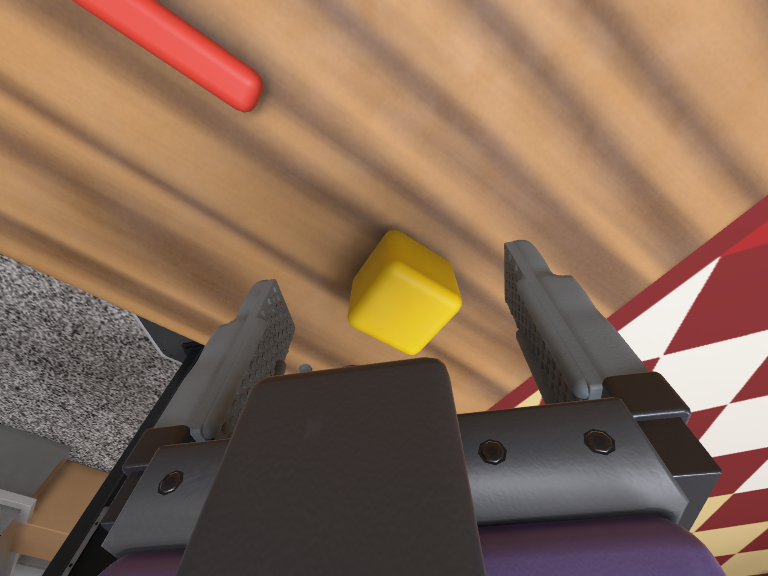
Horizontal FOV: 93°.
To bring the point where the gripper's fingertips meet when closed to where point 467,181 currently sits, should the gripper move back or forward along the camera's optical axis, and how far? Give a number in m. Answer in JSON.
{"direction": "forward", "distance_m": 0.093}

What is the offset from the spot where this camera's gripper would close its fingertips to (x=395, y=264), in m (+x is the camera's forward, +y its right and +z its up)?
(0.065, 0.004, 0.014)

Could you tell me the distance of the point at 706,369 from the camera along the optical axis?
1.363m

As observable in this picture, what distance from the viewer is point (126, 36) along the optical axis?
0.196 m

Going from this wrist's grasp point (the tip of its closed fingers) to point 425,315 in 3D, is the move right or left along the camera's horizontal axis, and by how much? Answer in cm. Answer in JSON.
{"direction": "right", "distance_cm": 2.4}

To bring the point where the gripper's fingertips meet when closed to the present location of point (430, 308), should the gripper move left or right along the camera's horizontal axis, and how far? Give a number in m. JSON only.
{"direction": "right", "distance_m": 0.027}

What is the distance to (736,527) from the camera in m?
2.008

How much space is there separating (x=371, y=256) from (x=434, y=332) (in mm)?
72

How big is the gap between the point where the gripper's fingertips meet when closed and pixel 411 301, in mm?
76

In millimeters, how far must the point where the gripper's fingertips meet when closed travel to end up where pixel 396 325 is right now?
89

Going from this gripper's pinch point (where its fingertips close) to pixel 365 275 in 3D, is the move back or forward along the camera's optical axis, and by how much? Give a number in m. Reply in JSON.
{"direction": "forward", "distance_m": 0.098}

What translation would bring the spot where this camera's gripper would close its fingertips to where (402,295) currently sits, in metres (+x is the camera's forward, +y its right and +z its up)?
(0.072, 0.008, -0.005)

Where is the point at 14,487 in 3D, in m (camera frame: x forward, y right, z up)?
(1.507, -1.523, -0.822)

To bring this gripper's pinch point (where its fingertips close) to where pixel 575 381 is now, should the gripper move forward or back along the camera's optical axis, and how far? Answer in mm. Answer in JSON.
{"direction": "back", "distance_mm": 72}

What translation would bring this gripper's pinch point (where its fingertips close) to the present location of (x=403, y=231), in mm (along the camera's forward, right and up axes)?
(113, 11, 42)

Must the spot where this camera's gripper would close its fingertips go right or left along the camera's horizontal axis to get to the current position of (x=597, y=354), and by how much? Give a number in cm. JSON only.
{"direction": "right", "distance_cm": 4.9}

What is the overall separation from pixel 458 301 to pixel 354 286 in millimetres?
78

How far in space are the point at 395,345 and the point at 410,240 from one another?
0.247 feet

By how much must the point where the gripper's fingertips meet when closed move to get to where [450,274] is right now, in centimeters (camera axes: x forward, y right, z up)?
(9.9, 4.4, 1.0)

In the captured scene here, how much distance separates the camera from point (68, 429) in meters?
1.640
